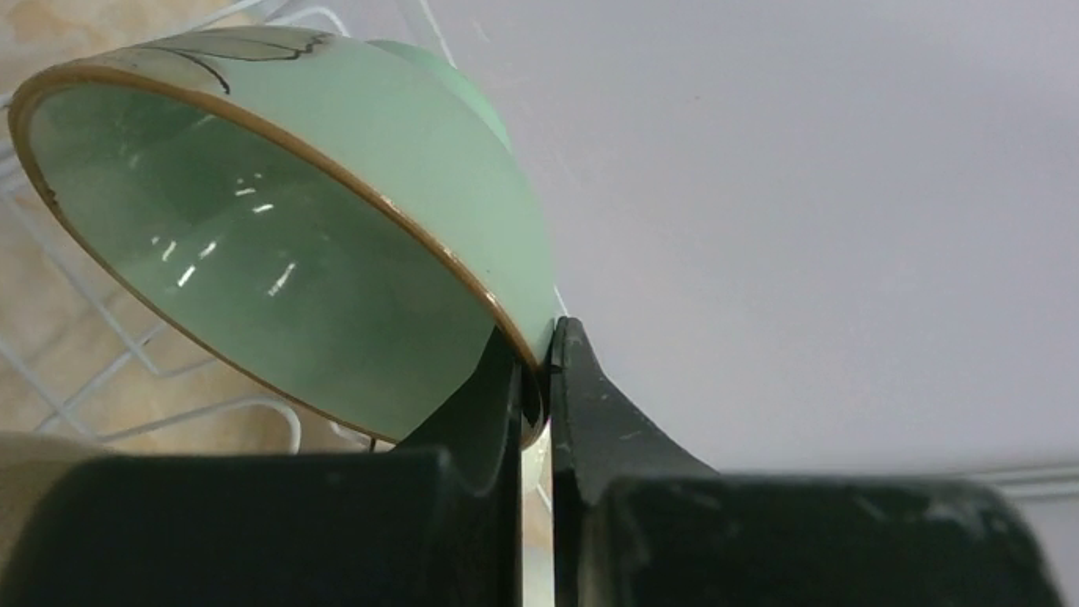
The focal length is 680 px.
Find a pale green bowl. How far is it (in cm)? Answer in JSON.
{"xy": [274, 170], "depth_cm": 17.5}
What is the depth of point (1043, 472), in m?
0.757
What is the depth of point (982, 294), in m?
0.524
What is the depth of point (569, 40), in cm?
37.9
